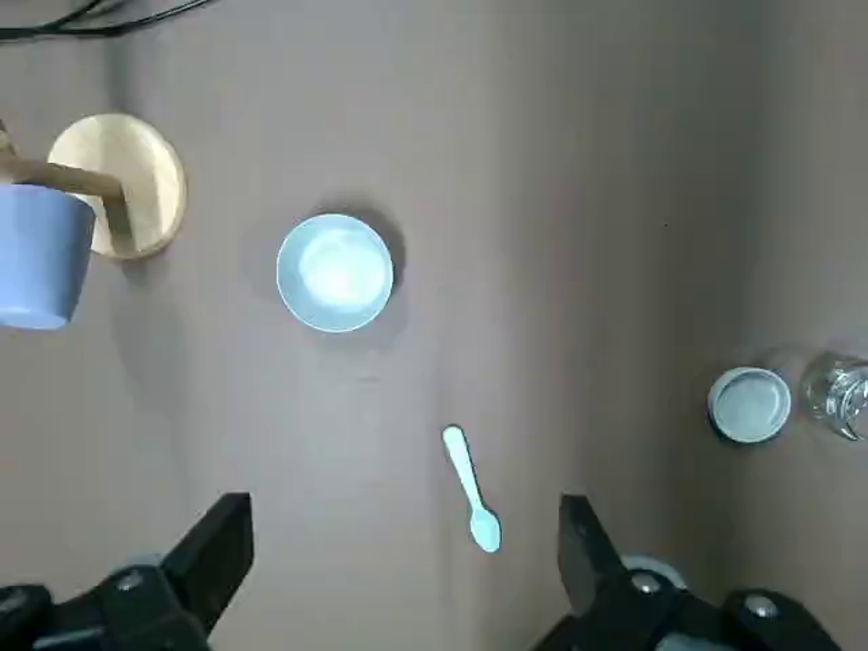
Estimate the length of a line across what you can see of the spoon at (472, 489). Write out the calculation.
Actual size ≈ 16.5 cm
Opposite edges: (450, 424), (493, 552)
Size in the image = √((493 - 450)² + (552 - 424)²) = 135 px
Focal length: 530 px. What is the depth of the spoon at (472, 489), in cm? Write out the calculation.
Distance = focal length · actual size / size in the image = 530 · 16.5 / 135 = 64.8 cm
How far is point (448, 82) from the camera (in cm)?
54.2
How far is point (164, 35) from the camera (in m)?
0.541
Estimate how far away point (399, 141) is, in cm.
55.2
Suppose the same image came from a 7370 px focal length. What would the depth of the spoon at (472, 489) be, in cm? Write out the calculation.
Distance = focal length · actual size / size in the image = 7370 · 16.5 / 135 = 900.8 cm
